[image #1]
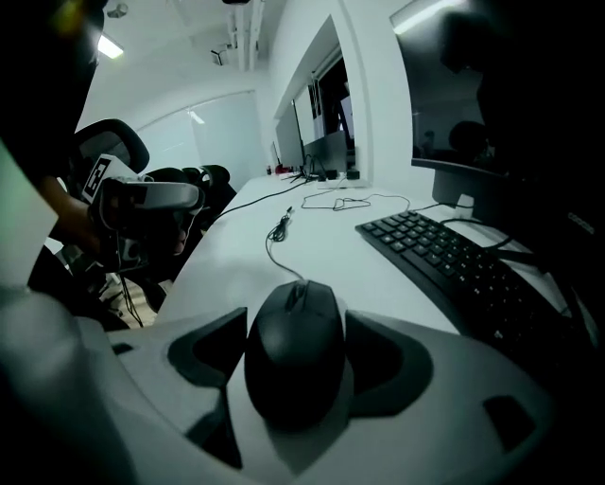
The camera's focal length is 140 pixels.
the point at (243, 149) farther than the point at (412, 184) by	1.760 metres
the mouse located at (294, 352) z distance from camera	0.075 metres
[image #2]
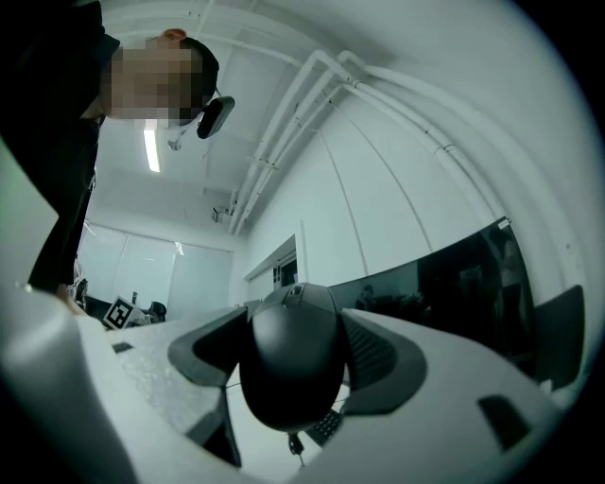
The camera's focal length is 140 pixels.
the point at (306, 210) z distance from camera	1.203 metres
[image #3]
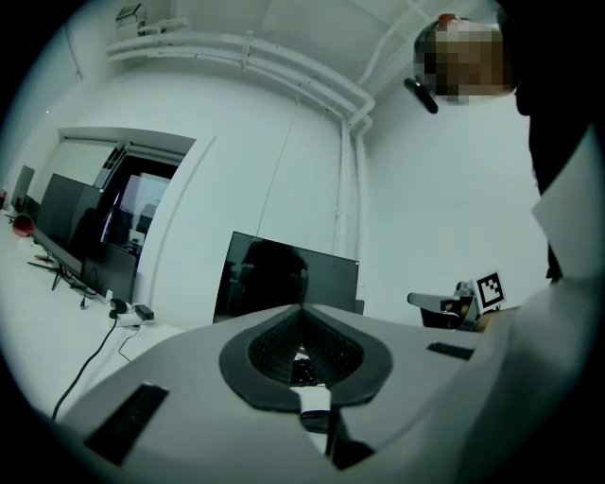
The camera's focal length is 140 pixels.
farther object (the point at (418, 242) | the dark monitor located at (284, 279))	the point at (418, 242)
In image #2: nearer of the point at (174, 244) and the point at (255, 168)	the point at (255, 168)
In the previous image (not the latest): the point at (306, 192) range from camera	1.250 metres
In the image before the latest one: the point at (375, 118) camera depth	0.671 metres
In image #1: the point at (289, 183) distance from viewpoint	0.895 metres
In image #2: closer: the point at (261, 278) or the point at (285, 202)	the point at (285, 202)
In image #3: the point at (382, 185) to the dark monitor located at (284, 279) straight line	1.292 metres
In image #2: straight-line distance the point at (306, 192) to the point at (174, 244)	2.841 metres
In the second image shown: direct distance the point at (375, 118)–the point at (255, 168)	1.424 metres
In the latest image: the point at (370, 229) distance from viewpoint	1.160 metres
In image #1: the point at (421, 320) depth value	0.091 metres
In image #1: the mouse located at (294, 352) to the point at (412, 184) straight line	0.605 metres
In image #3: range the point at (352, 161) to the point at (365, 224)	0.693 metres
